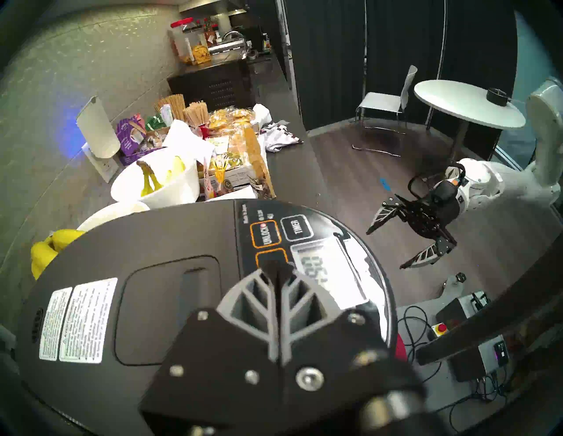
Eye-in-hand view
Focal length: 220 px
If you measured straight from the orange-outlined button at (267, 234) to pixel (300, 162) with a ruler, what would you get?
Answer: around 64.6 centimeters
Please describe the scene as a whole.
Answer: A dark gripper is positioned over the lid of a black appliance that has buttons and a display. Behind it, a counter holds bananas, a white bowl and various packaged items. To the right, a white robotic arm with a black gripper stands near a round white table and a white chair, in front of dark curtains.
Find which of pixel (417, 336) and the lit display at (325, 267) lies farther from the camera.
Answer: pixel (417, 336)
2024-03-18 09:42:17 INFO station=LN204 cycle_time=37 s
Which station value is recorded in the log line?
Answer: LN204
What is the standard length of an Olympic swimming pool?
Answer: 50 metres
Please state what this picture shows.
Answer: The picture shows a gripper in front of a black appliance with a control panel, in a kitchen-like area with food on a counter and another robotic arm to the right.
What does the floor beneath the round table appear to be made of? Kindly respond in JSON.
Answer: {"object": "floor", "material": "wood or wood-effect planks"}
